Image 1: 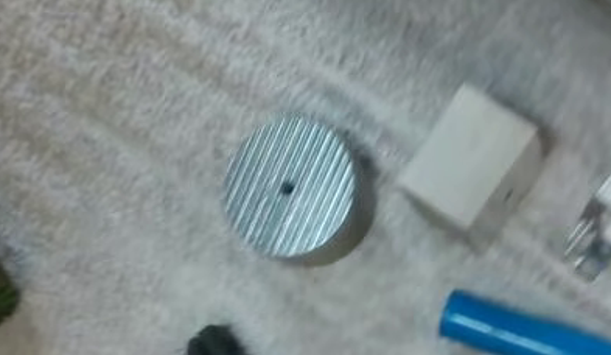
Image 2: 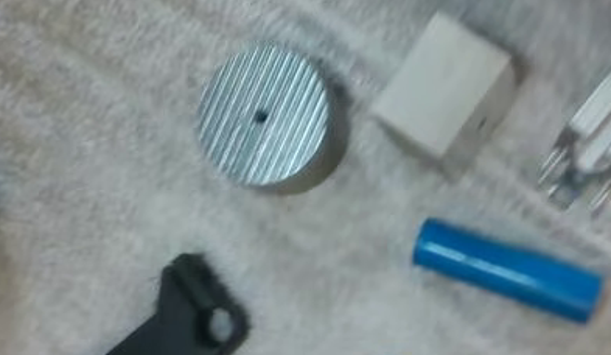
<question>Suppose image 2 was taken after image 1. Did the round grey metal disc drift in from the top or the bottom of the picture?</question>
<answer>the bottom</answer>
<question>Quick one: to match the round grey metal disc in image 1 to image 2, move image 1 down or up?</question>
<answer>up</answer>
